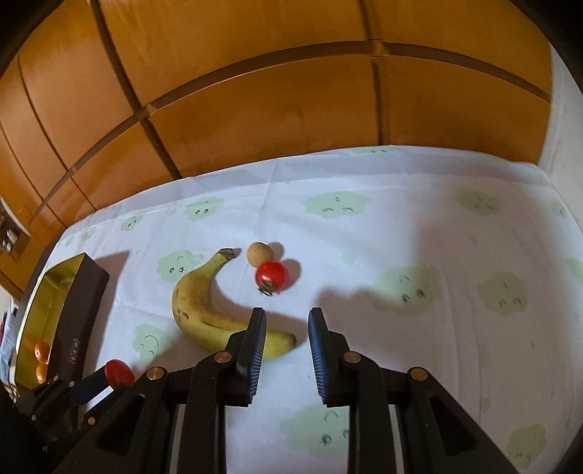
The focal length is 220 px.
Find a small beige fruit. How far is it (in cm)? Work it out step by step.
Location: (259, 252)
Opposite edges: (247, 259), (270, 247)
Apparent size = √((270 - 247)² + (259 - 247)²) = 26 px
Real size ≈ 2.3 cm
Distance from the camera = focal length × real size / apparent size = 220 × 2.3 / 26 = 19.5 cm
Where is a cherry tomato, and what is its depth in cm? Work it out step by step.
Location: (270, 275)
Opposite edges: (257, 285), (286, 268)
Apparent size = √((286 - 257)² + (285 - 268)²) = 34 px
Real size ≈ 2.7 cm
Distance from the camera = focal length × real size / apparent size = 220 × 2.7 / 34 = 17.5 cm
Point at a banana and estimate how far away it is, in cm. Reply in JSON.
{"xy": [209, 328], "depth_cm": 15.1}
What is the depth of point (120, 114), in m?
0.269
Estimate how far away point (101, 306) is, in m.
0.228
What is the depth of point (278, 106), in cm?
27.3
